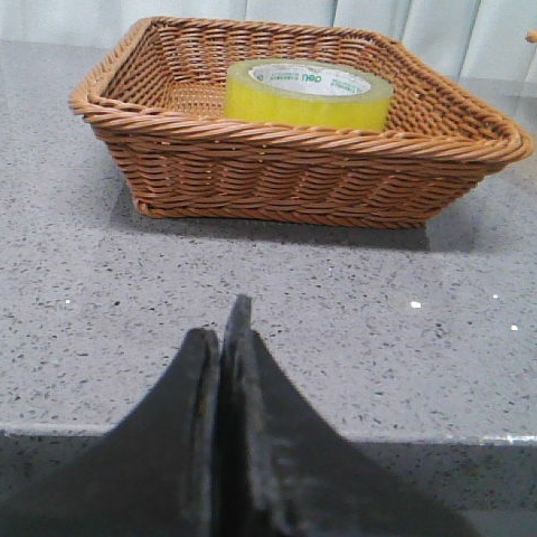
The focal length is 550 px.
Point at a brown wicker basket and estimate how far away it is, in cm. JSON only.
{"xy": [294, 168], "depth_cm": 27.7}
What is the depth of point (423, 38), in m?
0.748
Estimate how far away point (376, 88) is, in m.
0.361
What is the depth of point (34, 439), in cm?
17.9
